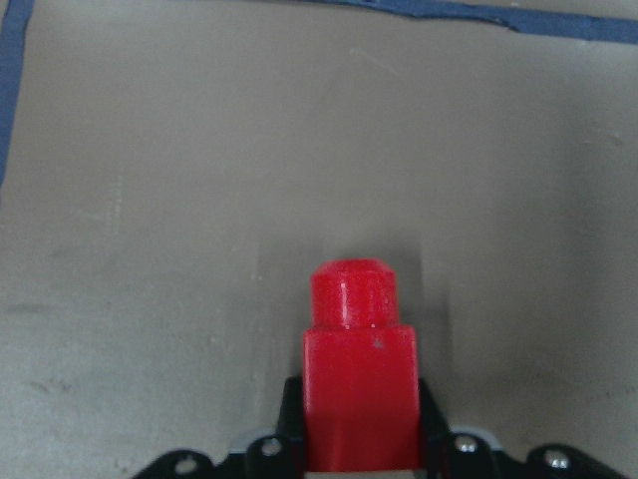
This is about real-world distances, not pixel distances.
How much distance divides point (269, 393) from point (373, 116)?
0.107m

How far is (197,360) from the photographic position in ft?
0.527

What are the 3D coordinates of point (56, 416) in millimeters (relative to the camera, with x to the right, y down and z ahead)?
(-90, 60, 157)

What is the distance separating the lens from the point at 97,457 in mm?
156

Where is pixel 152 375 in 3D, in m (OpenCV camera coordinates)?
(-0.058, 0.047, 0.159)

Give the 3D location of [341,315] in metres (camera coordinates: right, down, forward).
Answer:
(0.006, 0.022, 0.135)

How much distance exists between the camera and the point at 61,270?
162mm

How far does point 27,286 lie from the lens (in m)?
0.161

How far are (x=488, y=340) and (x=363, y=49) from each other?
0.386ft

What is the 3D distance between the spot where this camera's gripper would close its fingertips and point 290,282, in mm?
48

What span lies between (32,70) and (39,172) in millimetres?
39

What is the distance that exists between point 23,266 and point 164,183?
57 millimetres

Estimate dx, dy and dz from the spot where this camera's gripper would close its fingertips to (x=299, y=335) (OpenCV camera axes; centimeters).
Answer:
(-1.9, -2.4, 0.3)

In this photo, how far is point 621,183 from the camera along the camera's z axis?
17.5 centimetres

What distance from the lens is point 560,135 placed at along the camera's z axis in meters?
0.176

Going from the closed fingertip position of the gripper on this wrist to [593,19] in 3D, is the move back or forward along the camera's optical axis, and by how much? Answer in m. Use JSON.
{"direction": "forward", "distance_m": 0.022}

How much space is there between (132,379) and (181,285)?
0.117ft

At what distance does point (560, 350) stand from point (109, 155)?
17.7cm

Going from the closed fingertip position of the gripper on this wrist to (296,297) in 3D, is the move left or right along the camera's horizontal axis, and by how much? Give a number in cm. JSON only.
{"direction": "left", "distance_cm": 2.0}

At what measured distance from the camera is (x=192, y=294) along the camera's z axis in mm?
163

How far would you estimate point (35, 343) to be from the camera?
0.522 ft

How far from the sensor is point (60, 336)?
0.160m
